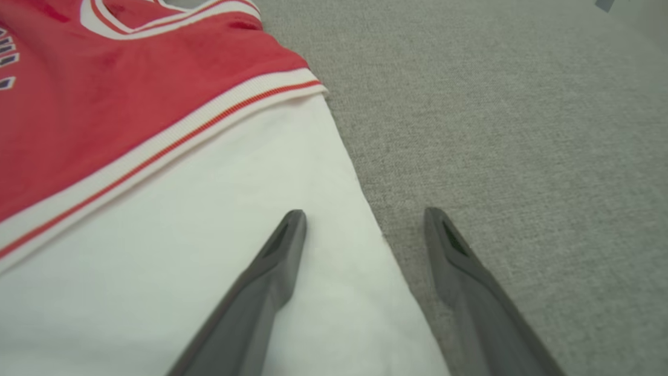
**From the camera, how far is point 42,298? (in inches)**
3.7 inches

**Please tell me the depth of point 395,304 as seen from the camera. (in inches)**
3.4 inches

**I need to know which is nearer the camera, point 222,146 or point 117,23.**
point 222,146

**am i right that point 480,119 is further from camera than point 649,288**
yes

